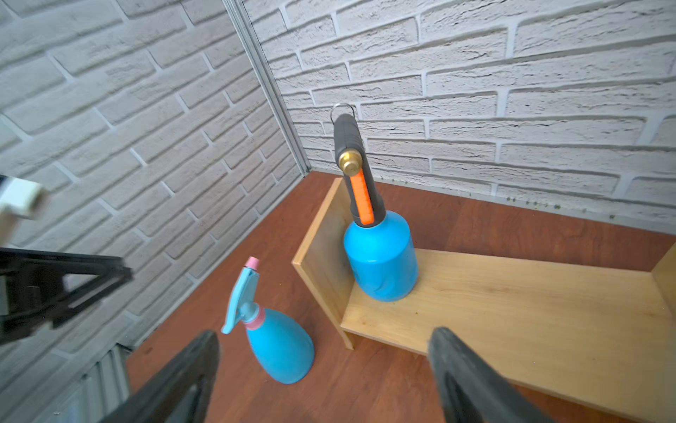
[request] Which is nearer to us in this shot, the point at (89,197) or the point at (408,392)? Tell me briefly.
[reply] Looks like the point at (408,392).
[request] Looking at this photo, what's the depth of the point at (403,403) (cm)? Answer in a sentence.
[reply] I'd estimate 33.4 cm.
[request] Taking depth into account, what's the distance between the point at (206,36) and the point at (210,356) (cm)? Answer in a sentence.
[reply] I get 74.4 cm.
